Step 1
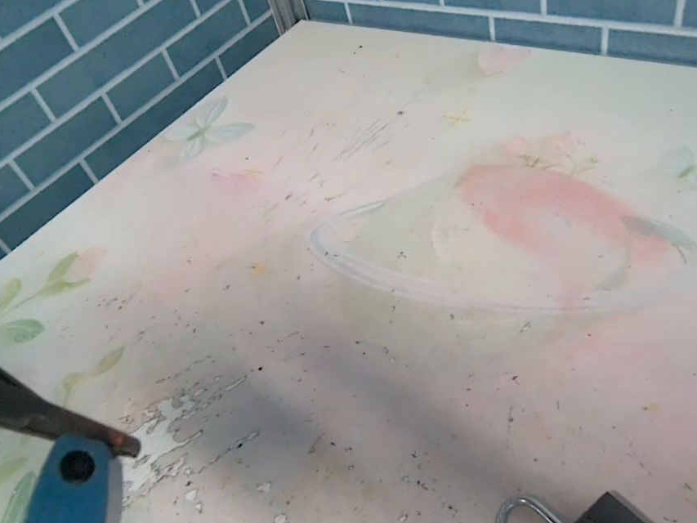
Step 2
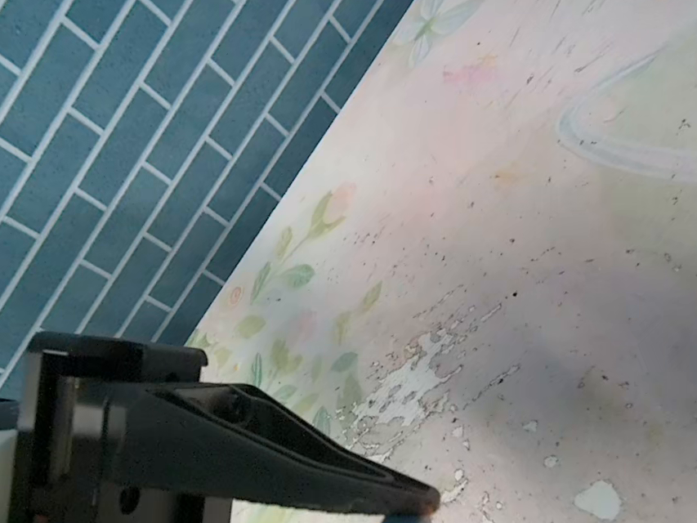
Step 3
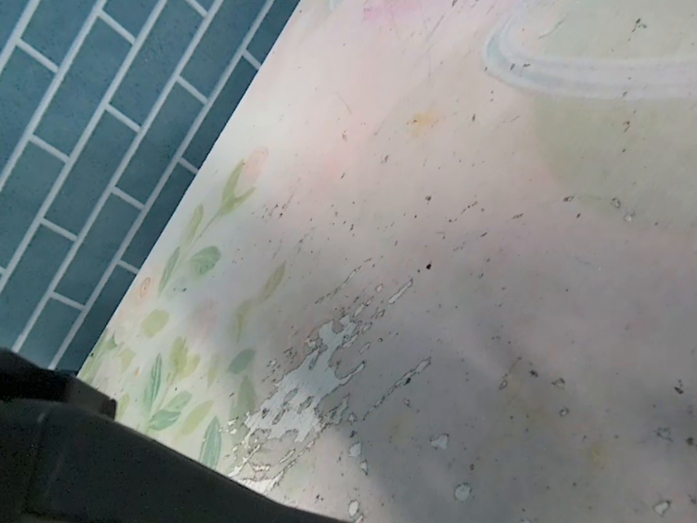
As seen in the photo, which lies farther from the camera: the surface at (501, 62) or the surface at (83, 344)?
The surface at (83, 344)
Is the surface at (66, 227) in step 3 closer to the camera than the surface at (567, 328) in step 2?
No
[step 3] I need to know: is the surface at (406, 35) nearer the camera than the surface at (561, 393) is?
No
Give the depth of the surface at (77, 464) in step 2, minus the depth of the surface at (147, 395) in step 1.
-10.3 in
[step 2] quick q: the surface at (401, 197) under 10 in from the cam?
No
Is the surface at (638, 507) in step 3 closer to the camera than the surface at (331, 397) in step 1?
Yes
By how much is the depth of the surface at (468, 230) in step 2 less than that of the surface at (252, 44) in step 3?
8.5 in
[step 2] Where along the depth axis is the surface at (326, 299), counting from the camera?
Around 19.6 in
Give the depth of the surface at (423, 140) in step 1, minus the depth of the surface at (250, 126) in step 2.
-6.9 in
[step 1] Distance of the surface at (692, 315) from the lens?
Around 12.2 in
